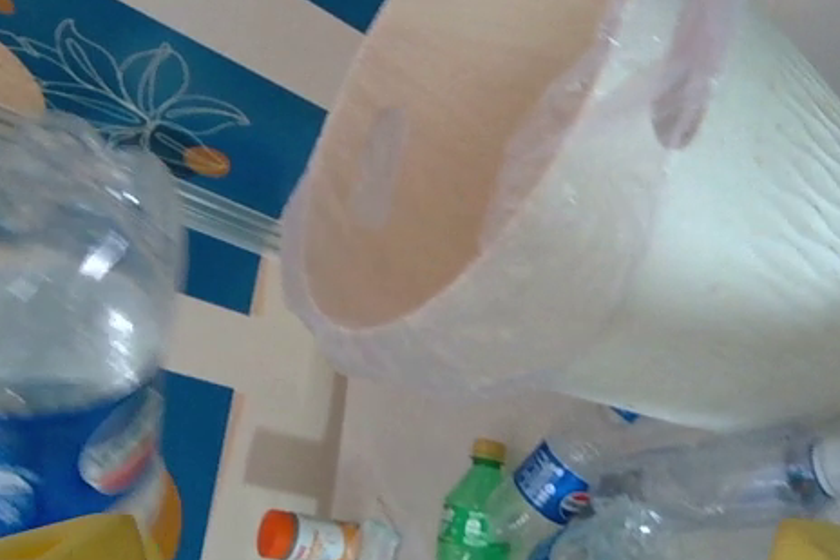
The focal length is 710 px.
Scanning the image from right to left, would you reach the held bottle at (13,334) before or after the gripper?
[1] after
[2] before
[1]
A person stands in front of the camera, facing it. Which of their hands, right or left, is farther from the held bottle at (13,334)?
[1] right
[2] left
[2]
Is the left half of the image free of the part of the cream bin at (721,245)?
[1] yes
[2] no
[1]
